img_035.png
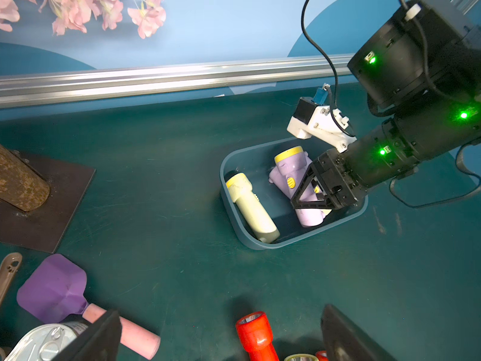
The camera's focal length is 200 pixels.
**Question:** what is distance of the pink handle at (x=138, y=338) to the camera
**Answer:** 226 mm

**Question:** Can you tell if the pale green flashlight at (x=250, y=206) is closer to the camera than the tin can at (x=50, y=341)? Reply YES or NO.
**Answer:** NO

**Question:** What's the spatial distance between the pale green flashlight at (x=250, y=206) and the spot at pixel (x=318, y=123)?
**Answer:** 147 mm

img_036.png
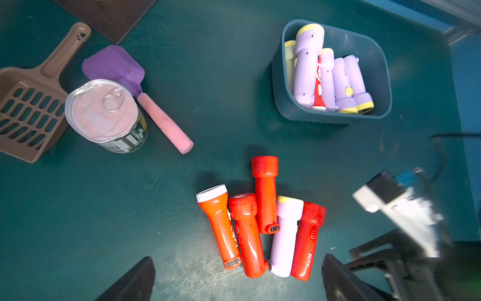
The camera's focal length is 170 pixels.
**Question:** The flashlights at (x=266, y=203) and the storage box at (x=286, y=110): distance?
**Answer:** 163 mm

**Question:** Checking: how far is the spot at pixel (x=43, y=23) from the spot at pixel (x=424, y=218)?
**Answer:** 572 mm

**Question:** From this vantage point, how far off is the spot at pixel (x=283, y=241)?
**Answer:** 274 mm

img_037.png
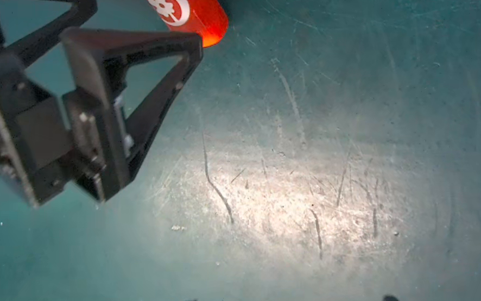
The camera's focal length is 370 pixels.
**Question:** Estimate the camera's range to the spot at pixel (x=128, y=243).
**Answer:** 339 mm

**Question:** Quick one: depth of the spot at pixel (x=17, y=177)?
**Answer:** 158 mm

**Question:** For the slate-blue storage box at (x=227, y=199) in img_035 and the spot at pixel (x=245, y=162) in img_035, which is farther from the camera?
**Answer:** the spot at pixel (x=245, y=162) in img_035

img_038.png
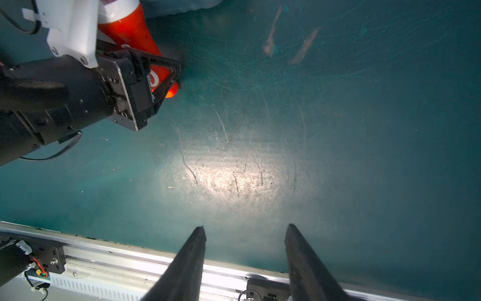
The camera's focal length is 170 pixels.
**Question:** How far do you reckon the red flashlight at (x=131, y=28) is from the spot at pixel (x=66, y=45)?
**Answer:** 52 mm

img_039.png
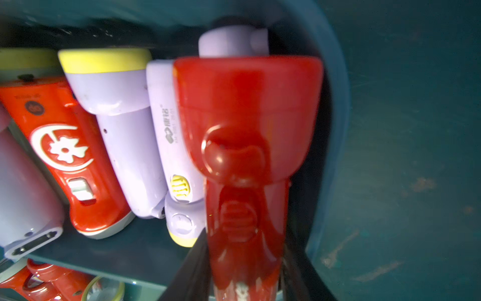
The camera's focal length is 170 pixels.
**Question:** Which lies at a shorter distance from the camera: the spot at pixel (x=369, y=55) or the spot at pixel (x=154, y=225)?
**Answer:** the spot at pixel (x=369, y=55)

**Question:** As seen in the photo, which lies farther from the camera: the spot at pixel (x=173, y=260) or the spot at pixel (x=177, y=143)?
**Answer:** the spot at pixel (x=173, y=260)

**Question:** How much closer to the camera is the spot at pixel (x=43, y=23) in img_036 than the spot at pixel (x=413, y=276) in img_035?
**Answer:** 141 mm

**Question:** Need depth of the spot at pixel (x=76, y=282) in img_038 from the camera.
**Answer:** 383 mm

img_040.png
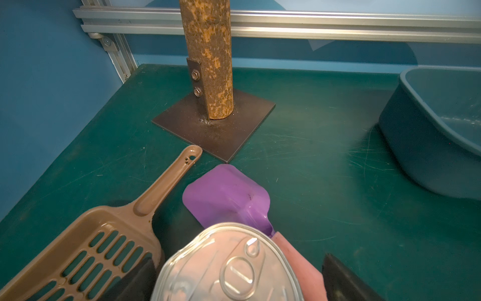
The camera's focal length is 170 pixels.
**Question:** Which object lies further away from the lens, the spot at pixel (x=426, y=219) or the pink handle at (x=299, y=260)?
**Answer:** the spot at pixel (x=426, y=219)

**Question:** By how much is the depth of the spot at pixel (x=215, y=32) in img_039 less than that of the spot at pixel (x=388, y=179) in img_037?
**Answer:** 167 mm

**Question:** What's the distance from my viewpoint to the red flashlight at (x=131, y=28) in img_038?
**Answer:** 158 mm

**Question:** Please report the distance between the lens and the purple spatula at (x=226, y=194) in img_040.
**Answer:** 156 mm

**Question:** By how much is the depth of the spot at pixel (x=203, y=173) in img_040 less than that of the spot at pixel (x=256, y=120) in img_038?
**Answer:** 54 mm

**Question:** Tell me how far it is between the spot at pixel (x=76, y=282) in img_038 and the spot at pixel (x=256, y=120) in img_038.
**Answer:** 529 mm

